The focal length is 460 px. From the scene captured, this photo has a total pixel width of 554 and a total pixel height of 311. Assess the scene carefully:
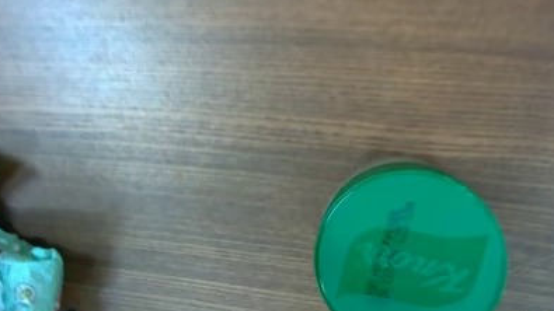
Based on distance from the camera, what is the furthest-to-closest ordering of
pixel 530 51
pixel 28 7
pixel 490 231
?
1. pixel 28 7
2. pixel 530 51
3. pixel 490 231

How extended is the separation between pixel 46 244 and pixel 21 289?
39 mm

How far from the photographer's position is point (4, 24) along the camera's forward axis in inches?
11.03

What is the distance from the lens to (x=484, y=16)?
221 millimetres

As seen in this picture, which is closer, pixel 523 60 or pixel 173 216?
pixel 523 60

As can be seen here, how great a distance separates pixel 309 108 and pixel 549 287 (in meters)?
0.15

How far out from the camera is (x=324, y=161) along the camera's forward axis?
24.2cm

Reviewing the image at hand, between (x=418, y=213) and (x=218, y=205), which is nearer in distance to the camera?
(x=418, y=213)

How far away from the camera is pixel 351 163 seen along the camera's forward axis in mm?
239

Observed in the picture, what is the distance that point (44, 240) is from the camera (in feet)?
0.92

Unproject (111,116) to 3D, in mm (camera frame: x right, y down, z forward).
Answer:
(-95, -22, 268)

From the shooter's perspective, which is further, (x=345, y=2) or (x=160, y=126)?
(x=160, y=126)

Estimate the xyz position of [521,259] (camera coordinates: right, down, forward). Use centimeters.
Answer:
(12.4, 5.3, 22.3)

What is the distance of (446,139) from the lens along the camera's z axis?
0.23 metres

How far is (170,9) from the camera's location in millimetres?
257

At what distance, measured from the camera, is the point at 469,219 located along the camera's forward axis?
0.15 m

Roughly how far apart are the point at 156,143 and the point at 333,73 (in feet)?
0.35

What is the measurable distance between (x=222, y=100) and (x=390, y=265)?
13.9cm

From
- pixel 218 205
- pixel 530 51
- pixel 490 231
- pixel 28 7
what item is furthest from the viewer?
pixel 28 7

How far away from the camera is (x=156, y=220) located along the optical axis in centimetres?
26.5

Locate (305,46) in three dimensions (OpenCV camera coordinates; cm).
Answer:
(1.5, -5.7, 24.1)

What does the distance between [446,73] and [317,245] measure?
0.12 metres

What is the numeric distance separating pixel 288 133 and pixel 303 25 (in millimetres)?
57
